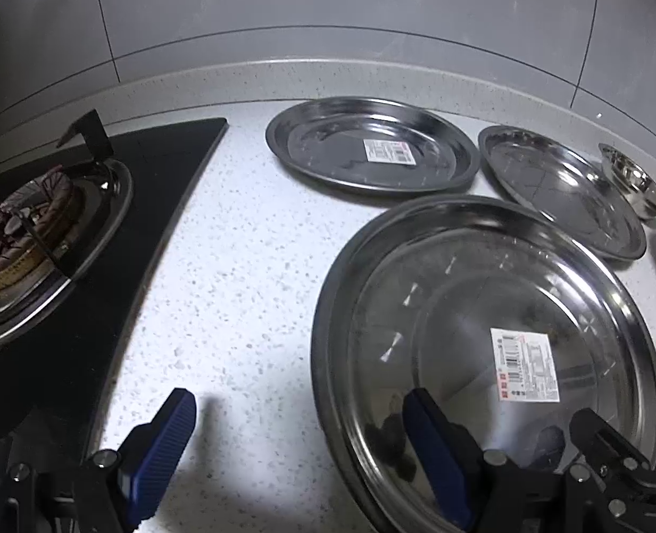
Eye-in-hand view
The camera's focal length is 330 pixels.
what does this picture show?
a robot gripper's view of shiny metal plates and a small bowl on a white speckled counter next to a black gas stove.
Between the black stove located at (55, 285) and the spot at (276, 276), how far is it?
13.7 centimetres
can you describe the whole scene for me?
it's a speckled white kitchen counter with several shiny metal dishes on it, two of them with white barcode stickers. a black gas stove sits on the left, and there's a grey tiled wall at the back. dark gripper fingers with blue pads reach in from the bottom of the view.
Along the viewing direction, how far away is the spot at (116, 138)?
28.8 centimetres
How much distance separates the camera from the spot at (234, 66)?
31.2 centimetres
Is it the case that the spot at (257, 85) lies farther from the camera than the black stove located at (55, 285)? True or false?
true
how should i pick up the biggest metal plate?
grip it firmly by the rim and keep it level, since the smooth metal could slip.
